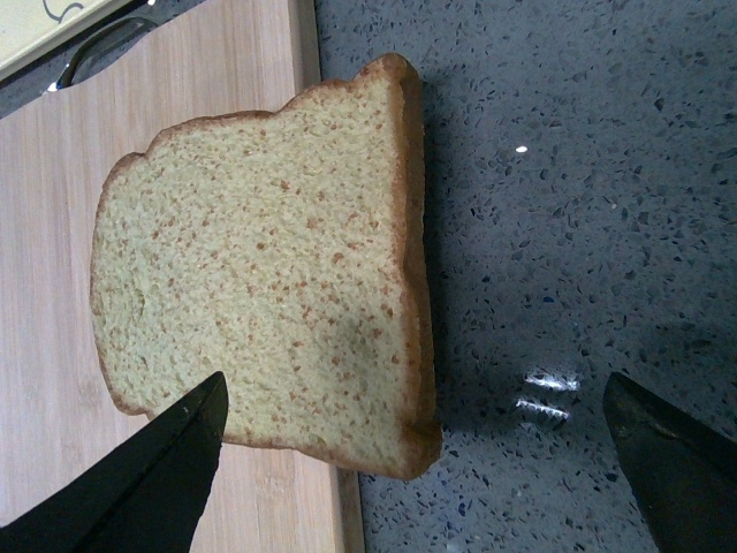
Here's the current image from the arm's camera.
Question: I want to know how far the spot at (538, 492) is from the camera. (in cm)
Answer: 12.9 cm

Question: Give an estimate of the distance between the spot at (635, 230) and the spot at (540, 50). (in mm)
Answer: 58 mm

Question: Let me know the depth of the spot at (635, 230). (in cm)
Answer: 11.8 cm

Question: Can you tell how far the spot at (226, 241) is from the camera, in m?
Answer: 0.148 m

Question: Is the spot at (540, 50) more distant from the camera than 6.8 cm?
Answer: Yep

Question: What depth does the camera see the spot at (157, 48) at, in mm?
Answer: 192 mm

